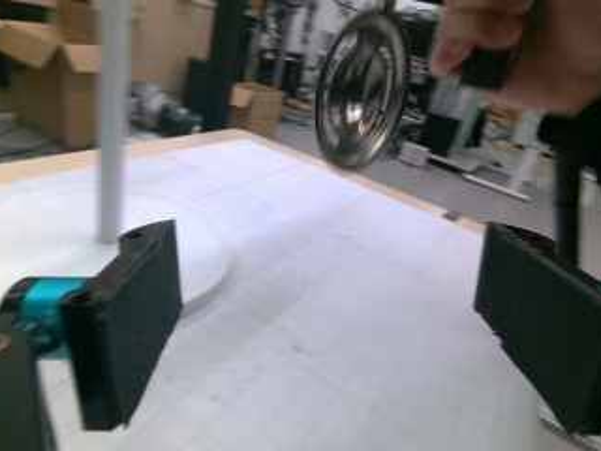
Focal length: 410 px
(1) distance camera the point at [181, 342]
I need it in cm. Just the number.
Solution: 27.2
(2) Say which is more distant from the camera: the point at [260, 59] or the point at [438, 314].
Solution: point at [260, 59]
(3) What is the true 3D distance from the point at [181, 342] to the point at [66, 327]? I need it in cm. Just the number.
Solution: 22.1
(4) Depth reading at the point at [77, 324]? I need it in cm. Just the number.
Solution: 6.4
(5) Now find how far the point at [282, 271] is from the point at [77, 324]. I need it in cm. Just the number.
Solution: 31.4
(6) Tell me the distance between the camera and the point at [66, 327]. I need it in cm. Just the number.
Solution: 6.4
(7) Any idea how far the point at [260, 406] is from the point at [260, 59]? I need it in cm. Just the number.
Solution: 369.5
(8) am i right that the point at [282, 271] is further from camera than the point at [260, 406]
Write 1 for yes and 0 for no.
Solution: 1
